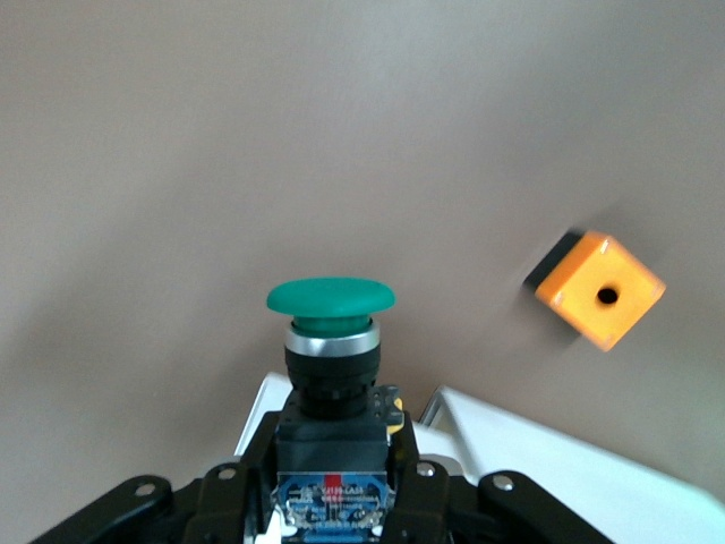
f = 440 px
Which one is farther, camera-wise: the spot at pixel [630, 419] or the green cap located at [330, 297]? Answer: the spot at pixel [630, 419]
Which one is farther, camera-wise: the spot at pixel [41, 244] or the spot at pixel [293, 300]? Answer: the spot at pixel [41, 244]
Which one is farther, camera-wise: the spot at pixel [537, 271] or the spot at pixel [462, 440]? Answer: the spot at pixel [537, 271]
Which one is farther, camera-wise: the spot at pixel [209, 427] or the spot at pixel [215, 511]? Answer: the spot at pixel [209, 427]
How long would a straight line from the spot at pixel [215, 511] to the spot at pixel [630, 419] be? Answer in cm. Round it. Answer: 53 cm
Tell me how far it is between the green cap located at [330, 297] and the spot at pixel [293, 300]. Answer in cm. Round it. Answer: 1 cm
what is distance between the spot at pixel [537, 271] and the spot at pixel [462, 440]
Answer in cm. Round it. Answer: 18 cm
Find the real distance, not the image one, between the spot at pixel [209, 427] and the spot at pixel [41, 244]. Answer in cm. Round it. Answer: 24 cm
